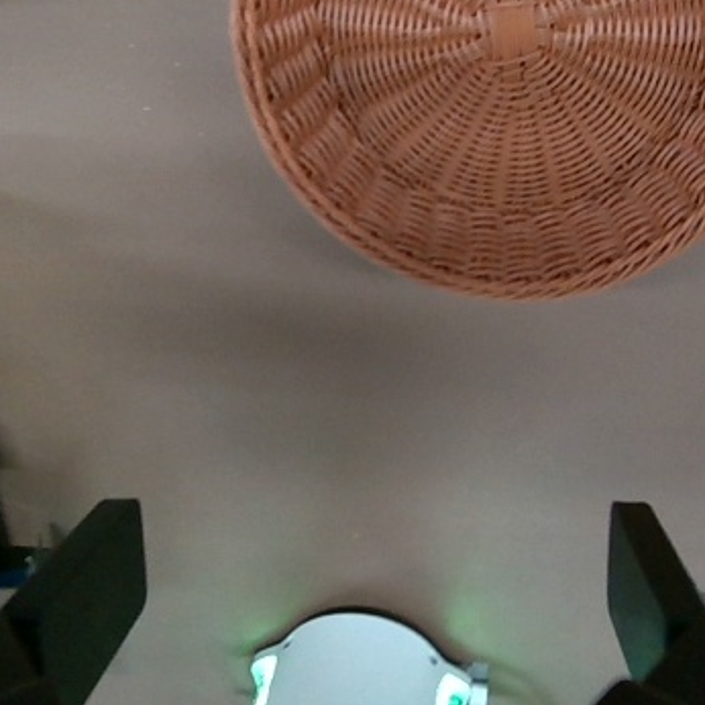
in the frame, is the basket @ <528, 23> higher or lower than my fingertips Higher
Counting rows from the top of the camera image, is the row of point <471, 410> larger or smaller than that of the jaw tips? Smaller
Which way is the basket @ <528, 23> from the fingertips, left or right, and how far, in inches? Right by 2.4 inches
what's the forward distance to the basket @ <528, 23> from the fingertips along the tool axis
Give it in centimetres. About 29.5 centimetres
